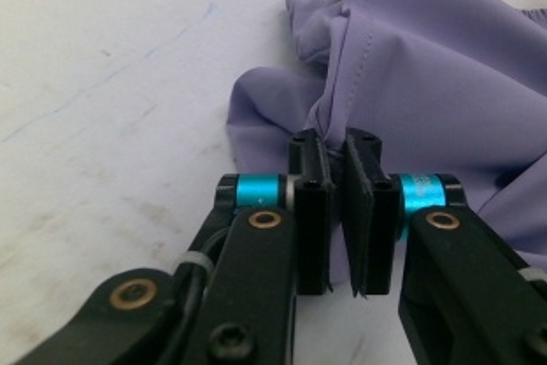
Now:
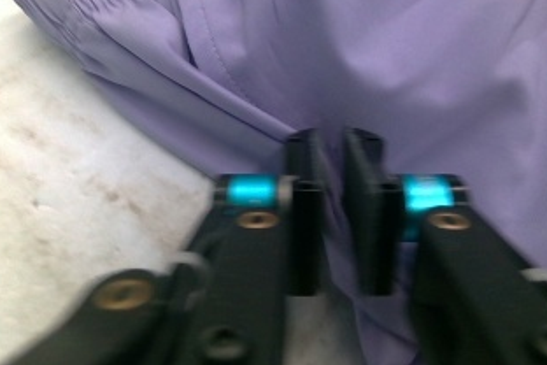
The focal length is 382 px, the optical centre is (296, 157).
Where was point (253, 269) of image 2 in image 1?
on the gripper
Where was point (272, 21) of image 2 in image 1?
hidden
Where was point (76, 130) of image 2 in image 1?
hidden
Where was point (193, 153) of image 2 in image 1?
hidden
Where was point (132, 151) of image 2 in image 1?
hidden
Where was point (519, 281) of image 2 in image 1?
on the gripper
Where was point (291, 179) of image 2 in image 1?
on the gripper
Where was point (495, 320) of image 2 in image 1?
on the gripper
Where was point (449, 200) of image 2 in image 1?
on the gripper
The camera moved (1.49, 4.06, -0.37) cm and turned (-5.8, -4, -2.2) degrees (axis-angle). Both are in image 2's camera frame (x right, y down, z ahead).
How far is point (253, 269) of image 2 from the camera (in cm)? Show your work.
Same point in image 1: it moves with the camera, so can't triangulate
Depth: about 6.0 cm
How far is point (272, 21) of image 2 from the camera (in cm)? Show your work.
Same point in image 1: hidden, so can't triangulate
Depth: about 10.6 cm
